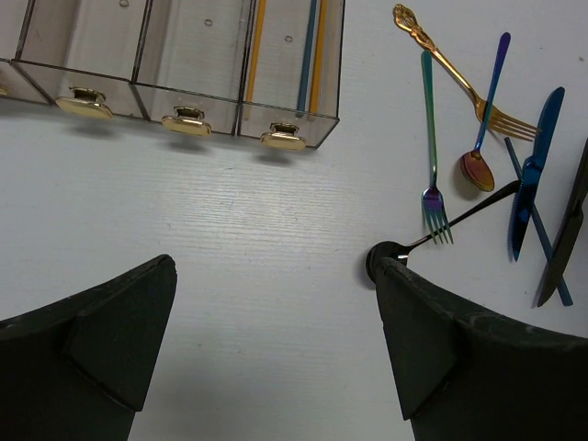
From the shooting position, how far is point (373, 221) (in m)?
0.347

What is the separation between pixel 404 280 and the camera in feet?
0.370

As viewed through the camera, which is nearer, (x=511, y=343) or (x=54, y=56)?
(x=511, y=343)

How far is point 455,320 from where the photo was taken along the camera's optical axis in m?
0.081

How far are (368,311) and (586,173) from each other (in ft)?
0.987

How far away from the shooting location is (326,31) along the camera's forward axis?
1.192 feet

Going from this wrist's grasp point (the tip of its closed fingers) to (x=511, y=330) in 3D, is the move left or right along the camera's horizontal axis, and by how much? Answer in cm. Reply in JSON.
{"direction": "right", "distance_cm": 5.2}

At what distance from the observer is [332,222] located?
1.115ft

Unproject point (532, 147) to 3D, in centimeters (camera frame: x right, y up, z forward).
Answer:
(27.2, 8.5, 39.5)

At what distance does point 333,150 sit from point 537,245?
0.240 metres

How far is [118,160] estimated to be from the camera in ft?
1.028

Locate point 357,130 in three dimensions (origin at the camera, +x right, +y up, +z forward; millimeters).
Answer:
(71, 93, 359)

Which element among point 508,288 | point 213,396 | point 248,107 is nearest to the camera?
point 248,107

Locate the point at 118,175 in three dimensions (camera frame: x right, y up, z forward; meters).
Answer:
(-0.147, 0.043, 0.312)

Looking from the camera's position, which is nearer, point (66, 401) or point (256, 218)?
point (66, 401)

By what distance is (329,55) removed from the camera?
341 mm

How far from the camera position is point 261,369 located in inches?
12.16

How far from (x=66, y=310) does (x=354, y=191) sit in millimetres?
291

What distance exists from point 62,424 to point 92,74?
0.246 meters

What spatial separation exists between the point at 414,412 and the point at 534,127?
0.411 metres

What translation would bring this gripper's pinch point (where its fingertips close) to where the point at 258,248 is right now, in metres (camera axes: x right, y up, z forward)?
(-0.020, -0.005, 0.174)

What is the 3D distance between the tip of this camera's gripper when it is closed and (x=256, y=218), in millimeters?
181

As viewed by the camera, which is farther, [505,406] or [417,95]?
[417,95]

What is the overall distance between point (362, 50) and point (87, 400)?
15.23 inches

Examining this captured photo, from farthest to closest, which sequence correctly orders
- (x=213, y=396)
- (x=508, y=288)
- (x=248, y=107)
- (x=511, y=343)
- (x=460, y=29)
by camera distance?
1. (x=460, y=29)
2. (x=508, y=288)
3. (x=213, y=396)
4. (x=248, y=107)
5. (x=511, y=343)

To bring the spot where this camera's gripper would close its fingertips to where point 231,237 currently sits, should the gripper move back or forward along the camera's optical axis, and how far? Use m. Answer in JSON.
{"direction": "forward", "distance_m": 0.171}

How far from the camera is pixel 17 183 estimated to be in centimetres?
29.6
